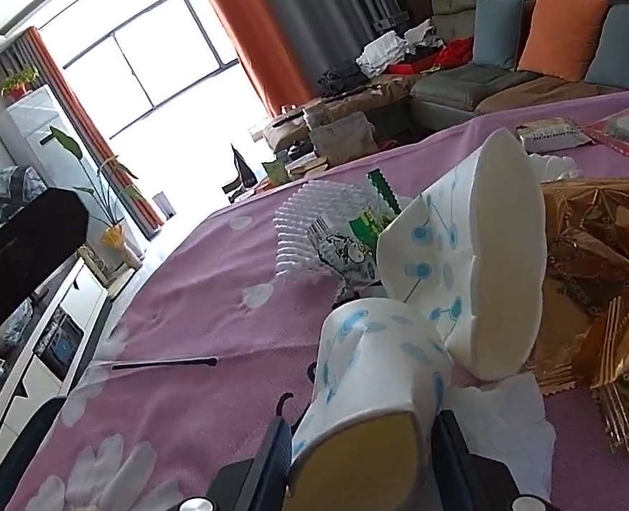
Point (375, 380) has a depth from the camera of 0.3 ft.
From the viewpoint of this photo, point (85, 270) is 9.0 ft away.
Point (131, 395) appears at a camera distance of 0.9 ft.
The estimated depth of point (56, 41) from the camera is 10.5 ft.
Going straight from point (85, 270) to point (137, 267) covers 1.7 ft.
